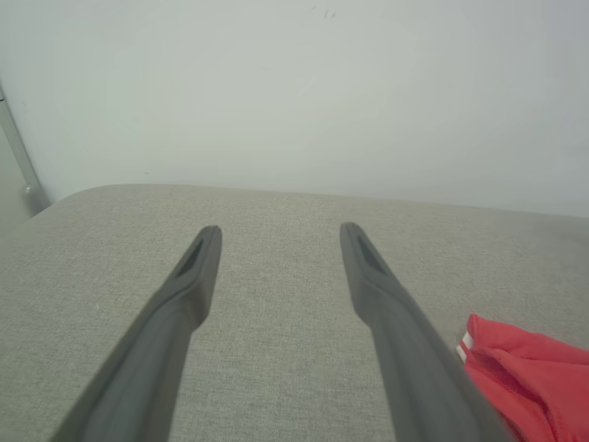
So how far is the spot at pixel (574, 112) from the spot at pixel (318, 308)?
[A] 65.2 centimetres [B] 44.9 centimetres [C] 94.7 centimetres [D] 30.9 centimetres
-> [A] 65.2 centimetres
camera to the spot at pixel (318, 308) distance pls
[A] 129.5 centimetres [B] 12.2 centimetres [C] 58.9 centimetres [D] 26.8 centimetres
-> [D] 26.8 centimetres
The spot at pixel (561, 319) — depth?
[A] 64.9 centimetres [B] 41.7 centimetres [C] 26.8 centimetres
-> [C] 26.8 centimetres
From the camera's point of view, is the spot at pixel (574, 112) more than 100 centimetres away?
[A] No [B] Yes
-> [A] No
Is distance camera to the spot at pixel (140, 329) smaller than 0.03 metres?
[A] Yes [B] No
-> [B] No
